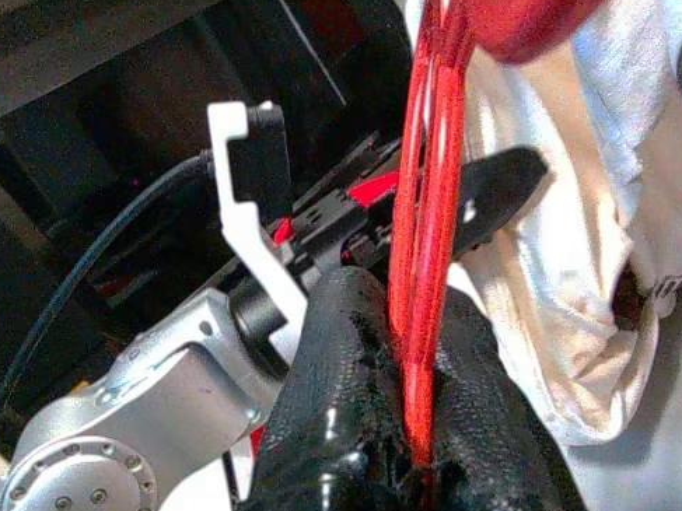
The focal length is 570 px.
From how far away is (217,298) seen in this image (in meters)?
0.222

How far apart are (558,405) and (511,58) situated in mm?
223

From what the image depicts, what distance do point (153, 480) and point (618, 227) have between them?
20.5 centimetres

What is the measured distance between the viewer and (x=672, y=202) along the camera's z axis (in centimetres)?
25.9

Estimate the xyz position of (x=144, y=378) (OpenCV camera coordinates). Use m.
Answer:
(-0.072, 0.046, 0.207)

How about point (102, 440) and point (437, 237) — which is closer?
point (437, 237)

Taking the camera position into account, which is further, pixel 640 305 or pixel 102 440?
pixel 640 305

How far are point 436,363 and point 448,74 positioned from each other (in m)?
0.035

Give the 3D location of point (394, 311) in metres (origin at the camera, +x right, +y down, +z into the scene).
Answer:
(0.007, 0.008, 0.077)

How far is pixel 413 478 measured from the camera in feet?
0.194

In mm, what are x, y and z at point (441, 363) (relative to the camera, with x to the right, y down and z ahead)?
(12, 13, 69)

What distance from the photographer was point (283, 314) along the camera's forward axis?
20.6cm

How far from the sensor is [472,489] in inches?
2.23

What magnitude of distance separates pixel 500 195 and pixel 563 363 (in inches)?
3.22

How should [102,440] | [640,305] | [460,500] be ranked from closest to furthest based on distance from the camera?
[460,500], [102,440], [640,305]

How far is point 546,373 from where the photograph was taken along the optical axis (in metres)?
0.240

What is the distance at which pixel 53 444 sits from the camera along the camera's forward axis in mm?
200

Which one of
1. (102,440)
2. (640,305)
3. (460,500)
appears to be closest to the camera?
(460,500)

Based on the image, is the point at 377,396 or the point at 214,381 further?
the point at 214,381

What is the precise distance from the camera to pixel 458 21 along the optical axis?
2.64 inches

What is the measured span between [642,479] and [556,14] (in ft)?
0.826

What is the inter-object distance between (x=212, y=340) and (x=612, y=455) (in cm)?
19.0

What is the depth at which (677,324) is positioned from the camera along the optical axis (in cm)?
30.0
